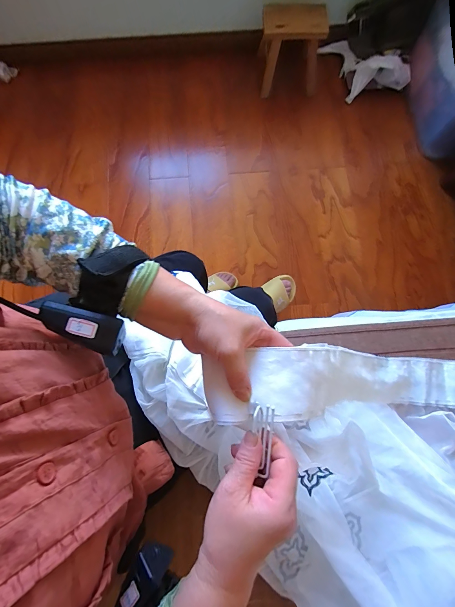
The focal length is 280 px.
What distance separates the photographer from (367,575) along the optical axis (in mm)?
317

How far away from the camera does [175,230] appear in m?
1.12

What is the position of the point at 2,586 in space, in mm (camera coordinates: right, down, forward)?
(-121, 152, 149)

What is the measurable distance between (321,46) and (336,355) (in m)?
1.59

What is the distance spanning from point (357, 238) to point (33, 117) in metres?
1.56

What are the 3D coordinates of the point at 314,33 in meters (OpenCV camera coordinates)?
(0.324, -1.006, 1.030)

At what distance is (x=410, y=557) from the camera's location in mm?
334

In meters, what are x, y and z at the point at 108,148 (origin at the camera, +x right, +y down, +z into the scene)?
(-0.521, -0.681, 1.214)

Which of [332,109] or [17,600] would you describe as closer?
[17,600]

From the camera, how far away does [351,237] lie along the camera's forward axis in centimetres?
110.8

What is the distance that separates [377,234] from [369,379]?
2.918 feet

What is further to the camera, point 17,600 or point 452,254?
point 452,254

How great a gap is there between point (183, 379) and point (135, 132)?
127.3cm

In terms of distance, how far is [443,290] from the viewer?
105.7 cm

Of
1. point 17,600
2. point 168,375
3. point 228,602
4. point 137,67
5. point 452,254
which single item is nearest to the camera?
point 17,600

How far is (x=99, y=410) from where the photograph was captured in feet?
0.83

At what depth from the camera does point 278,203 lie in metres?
1.13

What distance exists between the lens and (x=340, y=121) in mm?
1224

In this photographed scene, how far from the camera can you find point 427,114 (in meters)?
1.13

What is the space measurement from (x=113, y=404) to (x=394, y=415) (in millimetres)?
413

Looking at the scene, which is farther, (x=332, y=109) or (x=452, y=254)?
(x=332, y=109)

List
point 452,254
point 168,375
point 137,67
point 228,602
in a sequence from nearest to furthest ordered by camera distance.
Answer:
point 228,602 → point 168,375 → point 452,254 → point 137,67

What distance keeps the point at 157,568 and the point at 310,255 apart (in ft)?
3.35
